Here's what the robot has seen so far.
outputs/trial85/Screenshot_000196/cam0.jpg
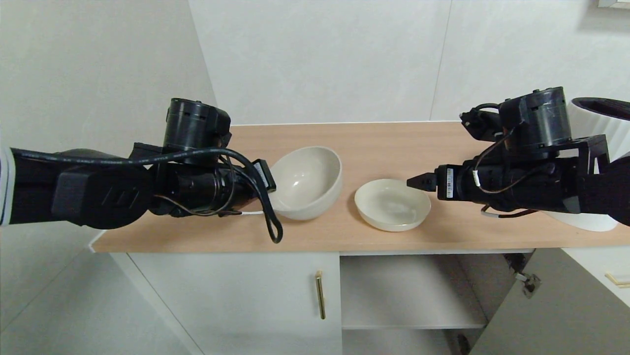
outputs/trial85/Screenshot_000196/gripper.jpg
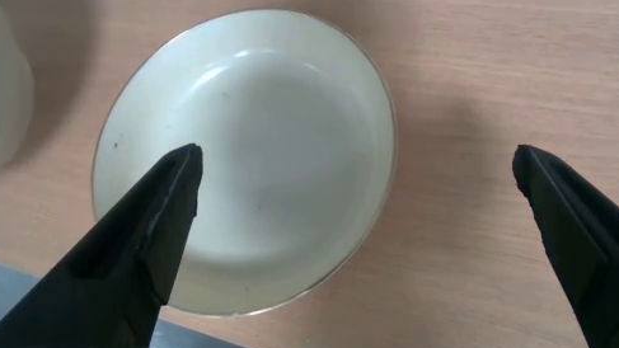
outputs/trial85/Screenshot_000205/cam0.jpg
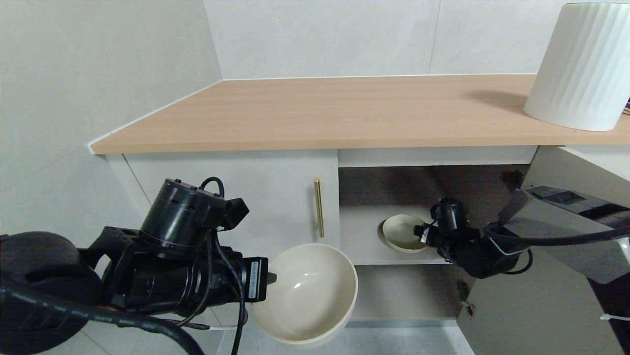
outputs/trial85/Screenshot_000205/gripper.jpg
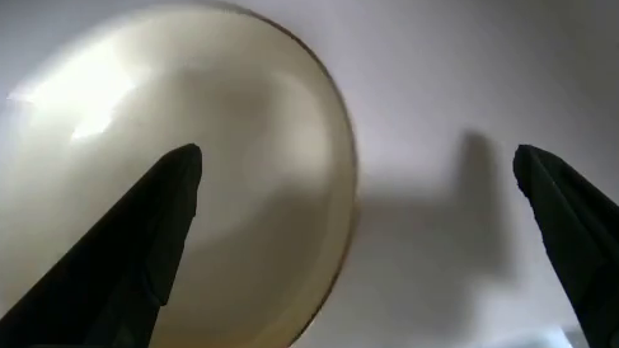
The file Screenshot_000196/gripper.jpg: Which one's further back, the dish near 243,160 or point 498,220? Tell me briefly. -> The dish near 243,160 is further away.
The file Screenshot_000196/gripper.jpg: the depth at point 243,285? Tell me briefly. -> Roughly 207 millimeters from the viewpoint.
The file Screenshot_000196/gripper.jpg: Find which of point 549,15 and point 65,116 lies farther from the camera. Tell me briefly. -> That would be point 65,116.
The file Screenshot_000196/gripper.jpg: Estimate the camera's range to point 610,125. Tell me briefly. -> That's 194 millimeters.
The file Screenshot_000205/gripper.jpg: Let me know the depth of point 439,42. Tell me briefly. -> Roughly 191 millimeters from the viewpoint.
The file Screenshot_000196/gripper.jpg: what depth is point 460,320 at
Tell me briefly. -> Close to 180 millimeters.
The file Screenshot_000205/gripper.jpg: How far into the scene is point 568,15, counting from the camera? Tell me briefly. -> Roughly 177 millimeters from the viewpoint.
